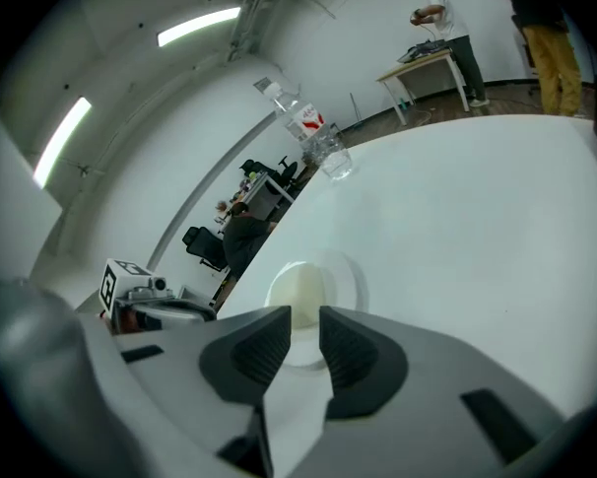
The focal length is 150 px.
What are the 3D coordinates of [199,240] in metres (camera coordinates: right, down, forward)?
(-1.432, 0.038, 1.942)

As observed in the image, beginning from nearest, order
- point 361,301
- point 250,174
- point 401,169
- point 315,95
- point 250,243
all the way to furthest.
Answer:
point 361,301
point 401,169
point 250,243
point 250,174
point 315,95

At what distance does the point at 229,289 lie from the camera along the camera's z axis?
2.177 m

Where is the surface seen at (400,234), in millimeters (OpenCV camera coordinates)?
(111, -5, 143)

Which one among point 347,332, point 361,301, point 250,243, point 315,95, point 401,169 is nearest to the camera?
point 347,332

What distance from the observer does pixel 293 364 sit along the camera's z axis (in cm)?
14.8

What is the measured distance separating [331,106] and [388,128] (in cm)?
143.4

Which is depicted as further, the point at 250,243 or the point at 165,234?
the point at 165,234

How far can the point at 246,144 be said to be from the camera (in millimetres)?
2141

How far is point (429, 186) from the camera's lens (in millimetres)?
138

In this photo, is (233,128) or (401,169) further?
(233,128)

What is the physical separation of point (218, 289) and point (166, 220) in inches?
55.30

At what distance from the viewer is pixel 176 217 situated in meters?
1.914

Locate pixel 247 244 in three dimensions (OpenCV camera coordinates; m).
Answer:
(-0.376, 0.045, 1.076)

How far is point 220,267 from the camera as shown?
6.744 ft

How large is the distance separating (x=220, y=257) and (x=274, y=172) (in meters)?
1.574

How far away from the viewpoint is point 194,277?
218.1cm

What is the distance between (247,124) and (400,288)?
2.910 meters

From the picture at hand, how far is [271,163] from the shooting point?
2404 mm

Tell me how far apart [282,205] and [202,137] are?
1737mm

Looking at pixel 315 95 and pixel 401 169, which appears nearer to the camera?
pixel 401 169

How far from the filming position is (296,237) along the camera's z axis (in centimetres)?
29.5

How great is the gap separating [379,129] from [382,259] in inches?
106.11
